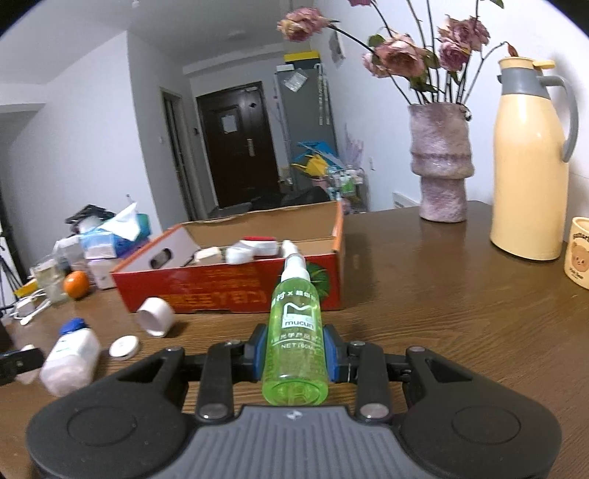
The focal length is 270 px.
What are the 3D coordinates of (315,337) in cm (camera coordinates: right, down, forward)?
(0.9, 3.3, 12.5)

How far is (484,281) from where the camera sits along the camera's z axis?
0.29 meters

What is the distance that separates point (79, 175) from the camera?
2202 millimetres

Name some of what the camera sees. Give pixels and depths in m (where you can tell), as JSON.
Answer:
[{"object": "flower vase", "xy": [442, 173], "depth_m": 0.431}, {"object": "green spray bottle", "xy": [295, 332], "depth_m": 0.124}, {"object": "yellow thermos", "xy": [530, 166]}, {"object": "mug", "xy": [580, 254]}, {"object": "red cardboard box", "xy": [236, 291], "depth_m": 0.305}]

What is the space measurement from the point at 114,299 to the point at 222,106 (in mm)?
4502

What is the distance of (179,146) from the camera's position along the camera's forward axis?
11.374ft

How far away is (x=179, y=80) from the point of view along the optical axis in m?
3.24

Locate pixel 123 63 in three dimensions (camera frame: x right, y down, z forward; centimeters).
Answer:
(-175.3, -205.7, 178.0)

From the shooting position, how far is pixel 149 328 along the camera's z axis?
30.2 centimetres

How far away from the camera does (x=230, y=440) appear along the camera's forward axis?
1.81 inches

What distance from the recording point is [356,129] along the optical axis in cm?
188.1

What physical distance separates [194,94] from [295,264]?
489.1 cm

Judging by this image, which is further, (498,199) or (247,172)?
(247,172)

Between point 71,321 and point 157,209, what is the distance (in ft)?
8.29

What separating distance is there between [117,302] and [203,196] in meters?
3.92

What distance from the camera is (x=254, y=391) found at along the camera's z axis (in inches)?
8.34

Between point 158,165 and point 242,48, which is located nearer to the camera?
point 158,165

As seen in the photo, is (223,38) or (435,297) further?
(223,38)
